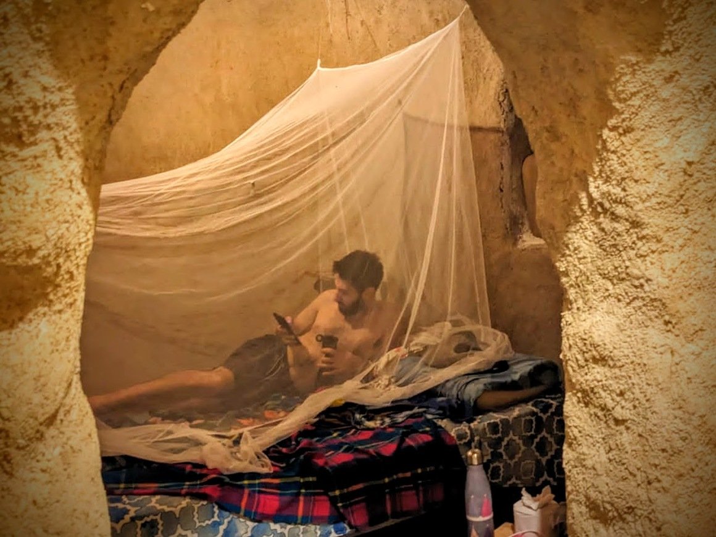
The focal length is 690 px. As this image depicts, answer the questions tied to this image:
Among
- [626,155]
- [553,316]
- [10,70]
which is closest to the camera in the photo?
[10,70]

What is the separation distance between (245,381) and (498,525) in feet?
4.38

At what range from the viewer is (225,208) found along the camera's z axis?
311cm

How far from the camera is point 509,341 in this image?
395 cm

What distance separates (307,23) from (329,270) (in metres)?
1.86

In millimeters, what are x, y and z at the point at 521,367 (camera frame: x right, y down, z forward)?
(818, 496, 3475)

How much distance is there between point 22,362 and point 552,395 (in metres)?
2.79

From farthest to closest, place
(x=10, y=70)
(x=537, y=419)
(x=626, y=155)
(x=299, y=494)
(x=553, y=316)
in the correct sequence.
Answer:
(x=553, y=316), (x=537, y=419), (x=299, y=494), (x=626, y=155), (x=10, y=70)

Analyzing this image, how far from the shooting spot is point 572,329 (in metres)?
1.48

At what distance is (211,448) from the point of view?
2.57 metres

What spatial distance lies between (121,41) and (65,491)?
2.51 ft

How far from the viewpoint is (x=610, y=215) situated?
4.52 ft

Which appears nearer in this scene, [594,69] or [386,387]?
[594,69]

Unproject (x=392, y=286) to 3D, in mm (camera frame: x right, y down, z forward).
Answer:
(170, 90, 3441)

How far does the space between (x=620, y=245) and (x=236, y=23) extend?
11.5 feet

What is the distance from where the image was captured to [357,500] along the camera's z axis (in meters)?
2.57

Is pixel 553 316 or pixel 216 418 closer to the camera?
pixel 216 418

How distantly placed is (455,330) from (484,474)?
126 centimetres

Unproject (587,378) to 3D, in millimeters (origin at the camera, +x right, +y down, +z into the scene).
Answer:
(475, 228, 1438)

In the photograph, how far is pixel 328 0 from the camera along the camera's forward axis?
436 cm

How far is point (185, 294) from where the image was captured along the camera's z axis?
2971mm

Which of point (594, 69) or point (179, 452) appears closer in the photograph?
point (594, 69)

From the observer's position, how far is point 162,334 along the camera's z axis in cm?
291
